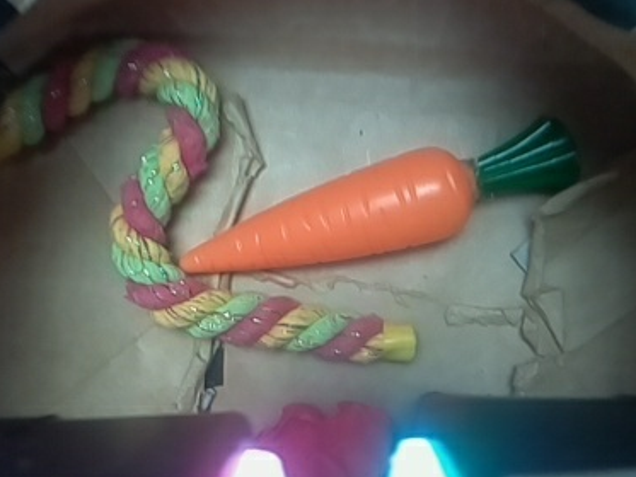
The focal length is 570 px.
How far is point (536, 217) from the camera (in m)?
0.17
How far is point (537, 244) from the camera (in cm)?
17.9
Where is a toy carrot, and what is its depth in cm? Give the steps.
Location: (411, 200)
Opposite edges: (181, 265), (574, 153)
Apparent size = √((574 - 181)² + (265 - 153)²) = 409 px
True size ≈ 12.7 cm
Distance = focal length × true size / apparent size = 570 × 12.7 / 409 = 17.7 cm
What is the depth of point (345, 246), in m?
0.17
